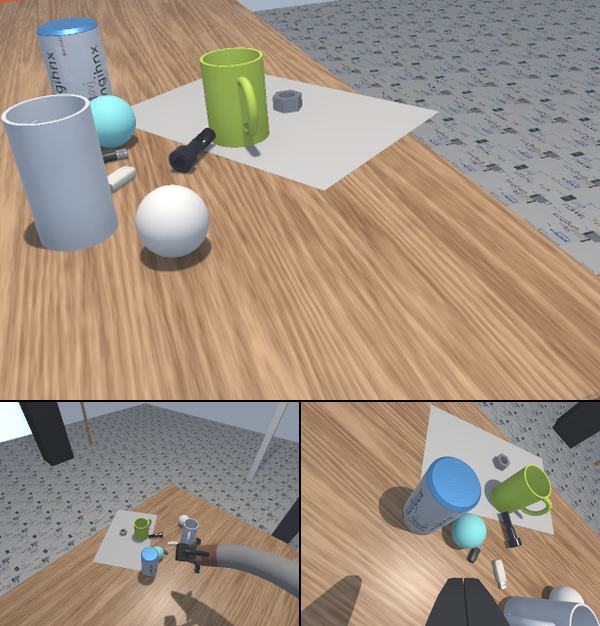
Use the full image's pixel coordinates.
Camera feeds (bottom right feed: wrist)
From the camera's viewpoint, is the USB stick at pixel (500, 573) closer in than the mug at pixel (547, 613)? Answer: No.
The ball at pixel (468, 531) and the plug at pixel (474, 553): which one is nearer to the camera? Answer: ball
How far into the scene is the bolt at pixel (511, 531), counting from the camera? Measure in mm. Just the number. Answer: 347
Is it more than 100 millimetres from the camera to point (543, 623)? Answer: Yes.
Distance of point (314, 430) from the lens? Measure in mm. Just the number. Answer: 258
